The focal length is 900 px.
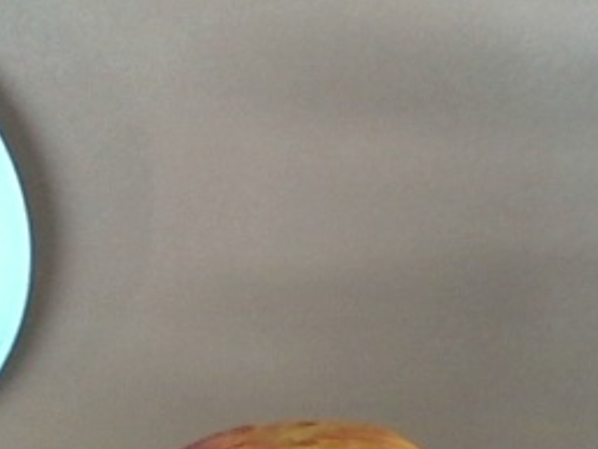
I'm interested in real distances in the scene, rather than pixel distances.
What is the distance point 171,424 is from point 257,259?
8.4cm

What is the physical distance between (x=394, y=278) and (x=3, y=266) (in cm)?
16.1

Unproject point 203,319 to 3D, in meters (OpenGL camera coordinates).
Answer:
(-0.041, -0.041, -0.388)

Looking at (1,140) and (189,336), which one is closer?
(1,140)

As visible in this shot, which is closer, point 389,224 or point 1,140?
point 1,140

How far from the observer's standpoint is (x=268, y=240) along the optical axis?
384mm

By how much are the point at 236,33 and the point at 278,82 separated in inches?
0.99

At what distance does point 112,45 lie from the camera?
35.9 centimetres

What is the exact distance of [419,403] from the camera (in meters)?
0.409

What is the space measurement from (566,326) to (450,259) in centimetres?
6.7

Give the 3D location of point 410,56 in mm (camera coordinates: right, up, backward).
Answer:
(46, 68, -373)

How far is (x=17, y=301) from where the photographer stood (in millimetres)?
353

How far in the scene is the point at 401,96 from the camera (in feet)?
1.236

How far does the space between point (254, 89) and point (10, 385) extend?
162 mm

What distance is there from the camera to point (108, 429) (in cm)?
39.5

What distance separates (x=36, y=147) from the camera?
0.364 metres

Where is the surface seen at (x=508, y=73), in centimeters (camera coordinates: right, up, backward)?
(8.8, 6.3, -38.0)

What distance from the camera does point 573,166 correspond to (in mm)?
392

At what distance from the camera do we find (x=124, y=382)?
390 mm

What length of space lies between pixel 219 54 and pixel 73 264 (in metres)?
0.105
